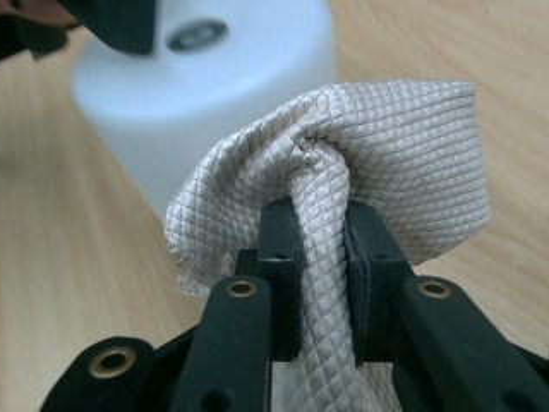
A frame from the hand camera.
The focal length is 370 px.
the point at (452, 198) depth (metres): 0.105
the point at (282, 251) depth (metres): 0.076
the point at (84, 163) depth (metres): 0.285
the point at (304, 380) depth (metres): 0.076
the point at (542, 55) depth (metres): 0.253
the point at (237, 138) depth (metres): 0.088
